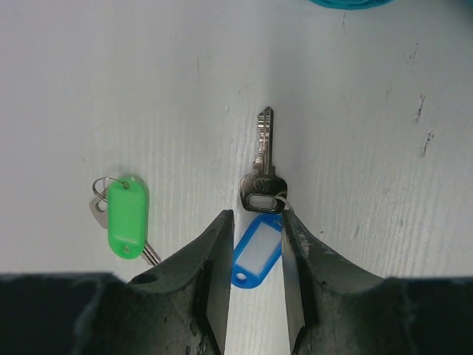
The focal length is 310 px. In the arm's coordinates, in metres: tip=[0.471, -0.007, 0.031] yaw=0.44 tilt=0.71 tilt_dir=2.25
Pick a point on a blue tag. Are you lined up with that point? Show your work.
Blue tag: at (257, 252)
Spot straight below the gripper: (260, 209)
Gap right in the picture: about -0.003 m
Gap up in the picture: about -0.025 m
Picture right, in the arm's axes = (cos(yaw), sin(yaw)) = (cos(0.44), sin(0.44)) = (0.905, 0.426)
Picture up, in the arm's axes = (-sin(yaw), cos(yaw)) = (-0.426, 0.905)
Move = gap right * picture right + gap up * picture up = -0.003 * (0.905, 0.426) + (-0.025) * (-0.426, 0.905) = (0.008, -0.024) m
New position = tip + move = (0.471, -0.007) + (0.008, -0.024) = (0.479, -0.031) m
Length of the move = sqrt(0.008^2 + (-0.024)^2) = 0.025 m
Lined up (within 0.02 m)? 0.025 >= 0.02, so no
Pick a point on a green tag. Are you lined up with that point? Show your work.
Green tag: at (126, 203)
Spot straight below the gripper: (260, 209)
Gap right in the picture: about -0.074 m
Gap up in the picture: about 0.000 m
Picture right, in the arm's axes = (cos(yaw), sin(yaw)) = (cos(0.44), sin(0.44)) = (0.905, 0.426)
Picture up, in the arm's axes = (-sin(yaw), cos(yaw)) = (-0.426, 0.905)
Move = gap right * picture right + gap up * picture up = -0.074 * (0.905, 0.426) + 0.000 * (-0.426, 0.905) = (-0.067, -0.032) m
New position = tip + move = (0.471, -0.007) + (-0.067, -0.032) = (0.404, -0.039) m
Length of the move = sqrt((-0.067)^2 + (-0.032)^2) = 0.074 m
Lined up (within 0.02 m)? 0.074 >= 0.02, so no
